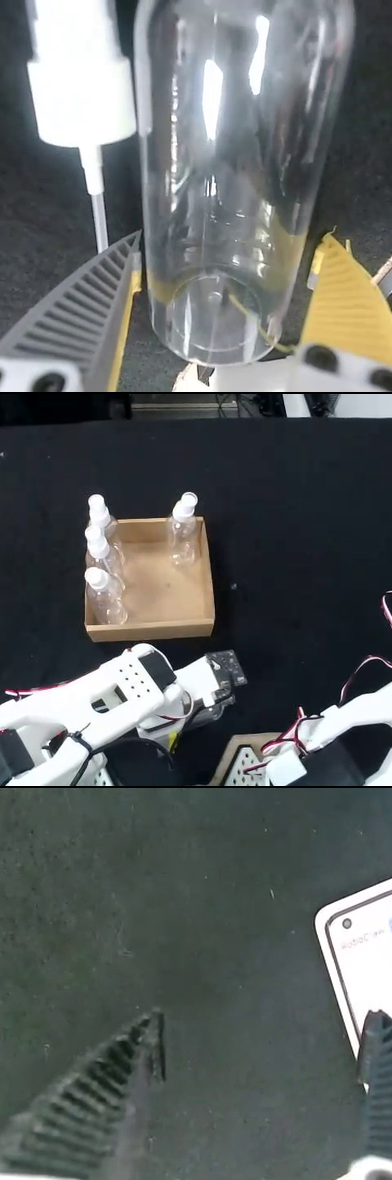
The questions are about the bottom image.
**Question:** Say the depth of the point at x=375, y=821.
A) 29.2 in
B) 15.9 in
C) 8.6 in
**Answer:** C)

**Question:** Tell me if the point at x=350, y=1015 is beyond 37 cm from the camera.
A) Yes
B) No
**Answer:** B)

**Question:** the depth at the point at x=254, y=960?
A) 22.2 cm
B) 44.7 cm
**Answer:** A)

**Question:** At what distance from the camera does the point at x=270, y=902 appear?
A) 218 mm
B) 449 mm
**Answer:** A)

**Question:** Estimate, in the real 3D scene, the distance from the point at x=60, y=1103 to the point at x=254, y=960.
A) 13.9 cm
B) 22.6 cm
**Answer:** A)

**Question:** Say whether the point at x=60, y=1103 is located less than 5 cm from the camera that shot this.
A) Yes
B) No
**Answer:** B)

